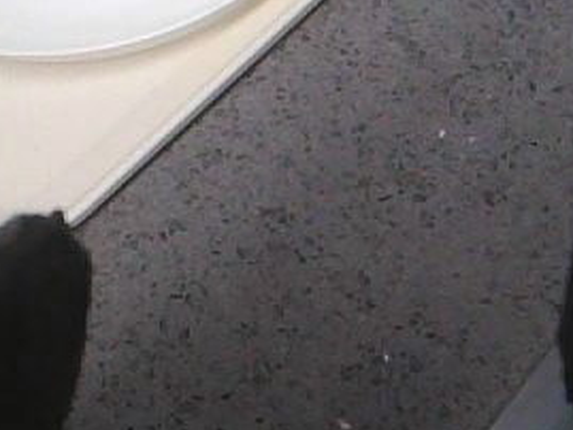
From the lens, pixel 192,333 is about 28 cm away.
Measured from the camera, pixel 103,22 is 31 cm away.
Along the camera's viewing axis, pixel 467,318 is 28 cm out.
Pixel 497,13 has a depth from the camera of 31 cm.
Between pixel 192,333 and pixel 358,37, the distance is 10 cm.
The range from the camera to pixel 233,1 is 30 cm.
The distance separating pixel 467,318 and pixel 35,152 is roughly 13 cm.
